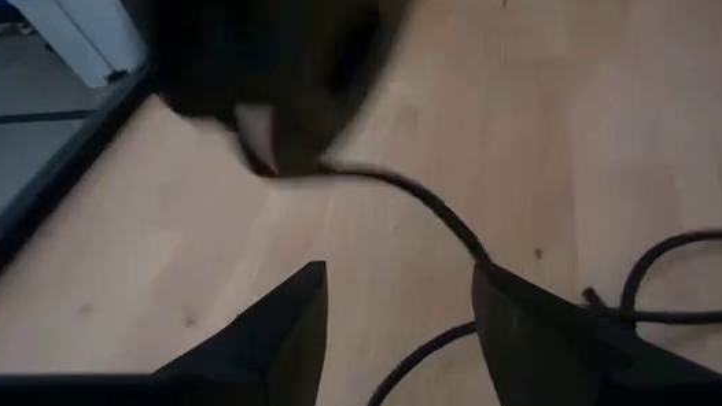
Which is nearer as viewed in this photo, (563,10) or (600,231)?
(600,231)

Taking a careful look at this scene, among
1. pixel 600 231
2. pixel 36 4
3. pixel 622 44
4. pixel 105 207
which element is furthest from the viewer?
pixel 36 4

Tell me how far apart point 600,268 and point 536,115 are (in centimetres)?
10.6

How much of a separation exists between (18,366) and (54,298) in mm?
42

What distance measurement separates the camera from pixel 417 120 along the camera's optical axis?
287mm

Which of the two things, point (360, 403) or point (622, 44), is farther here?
point (622, 44)

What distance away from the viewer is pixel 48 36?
6.586 ft

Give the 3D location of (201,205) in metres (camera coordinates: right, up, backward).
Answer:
(-0.104, -0.001, -0.287)

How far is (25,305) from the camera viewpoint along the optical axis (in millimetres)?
268

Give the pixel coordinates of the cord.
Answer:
(441, 216)

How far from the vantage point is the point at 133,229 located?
28.8cm

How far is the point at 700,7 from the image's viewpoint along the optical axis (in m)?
0.288

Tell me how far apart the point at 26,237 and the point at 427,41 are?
0.324m

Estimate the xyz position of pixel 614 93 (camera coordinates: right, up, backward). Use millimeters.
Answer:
(147, 64, -257)

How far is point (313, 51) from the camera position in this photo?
0.317 feet

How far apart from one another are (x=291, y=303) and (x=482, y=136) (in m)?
0.209

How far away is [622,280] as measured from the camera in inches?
7.33

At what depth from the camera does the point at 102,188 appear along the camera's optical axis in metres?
0.327
